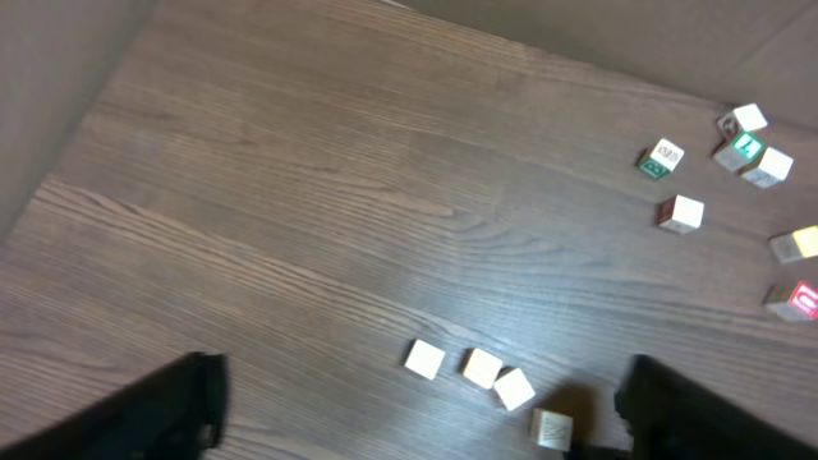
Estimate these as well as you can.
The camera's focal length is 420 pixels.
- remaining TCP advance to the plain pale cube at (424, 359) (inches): 9.5
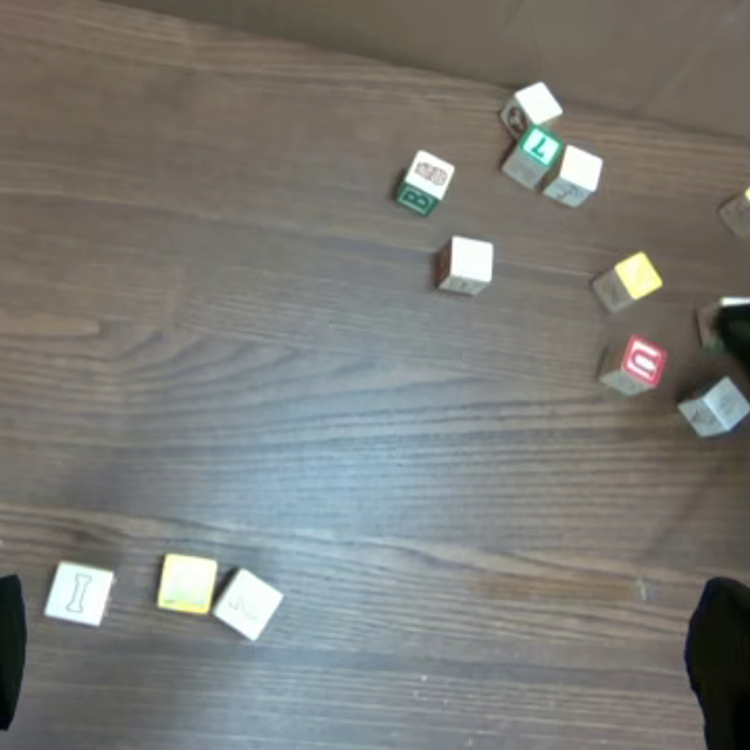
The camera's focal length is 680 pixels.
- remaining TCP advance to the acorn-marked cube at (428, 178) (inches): 17.0
